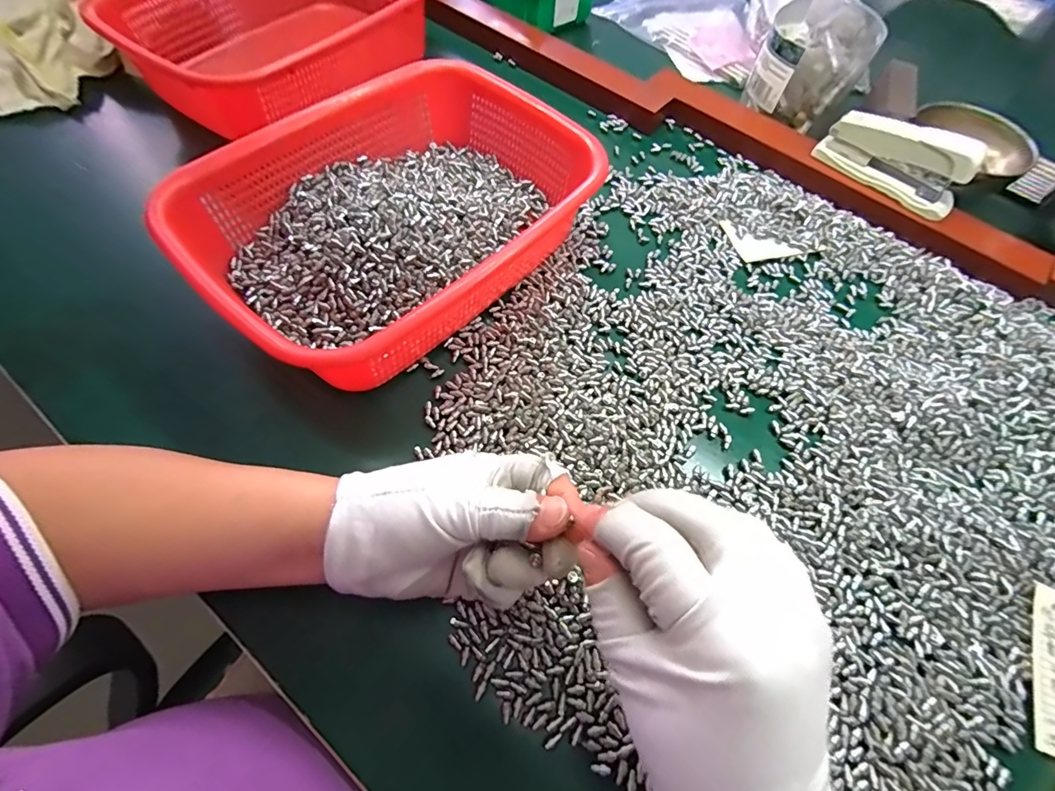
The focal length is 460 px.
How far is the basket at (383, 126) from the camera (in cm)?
35.0
